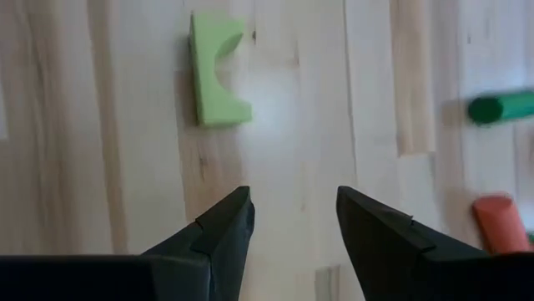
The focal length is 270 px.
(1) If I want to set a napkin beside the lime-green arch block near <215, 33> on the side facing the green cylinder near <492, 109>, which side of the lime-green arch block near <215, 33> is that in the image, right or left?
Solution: right
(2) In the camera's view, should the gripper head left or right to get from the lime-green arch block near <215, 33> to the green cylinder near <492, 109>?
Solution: right
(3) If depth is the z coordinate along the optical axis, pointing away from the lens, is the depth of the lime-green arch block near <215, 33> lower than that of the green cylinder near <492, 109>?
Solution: yes
